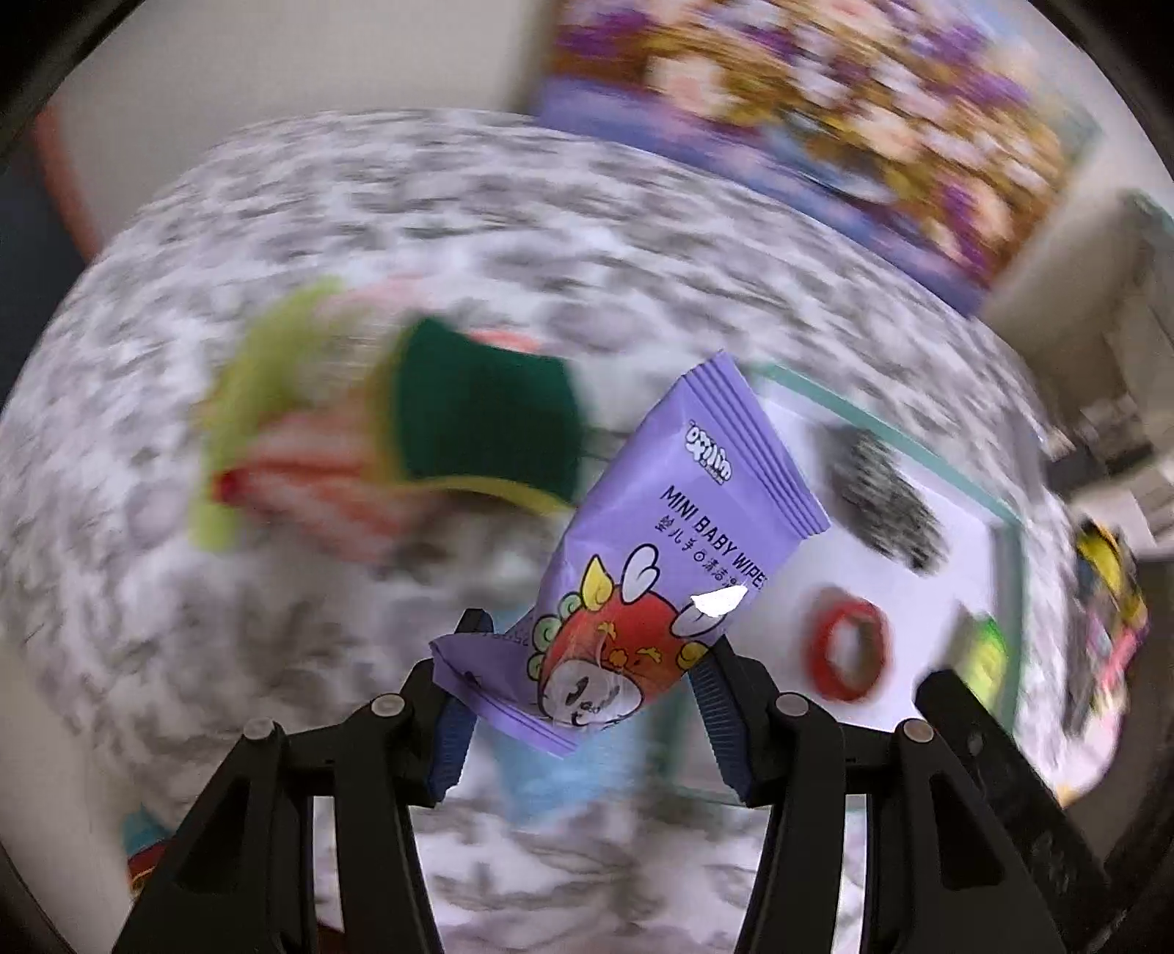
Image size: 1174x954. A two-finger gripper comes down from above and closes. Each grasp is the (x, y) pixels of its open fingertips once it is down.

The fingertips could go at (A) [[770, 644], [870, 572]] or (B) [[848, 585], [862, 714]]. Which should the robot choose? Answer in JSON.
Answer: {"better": "B", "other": "slips"}

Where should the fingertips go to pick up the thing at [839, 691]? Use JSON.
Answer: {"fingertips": [[841, 586], [844, 720]]}

